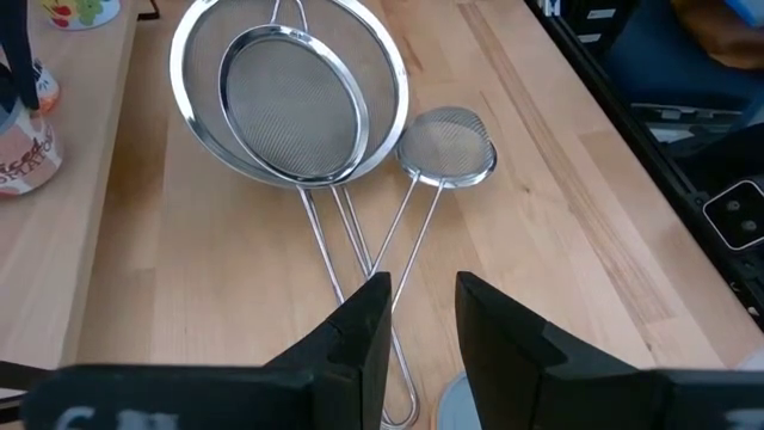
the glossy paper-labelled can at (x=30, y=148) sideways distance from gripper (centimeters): 22.7 left
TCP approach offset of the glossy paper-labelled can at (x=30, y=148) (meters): 0.137
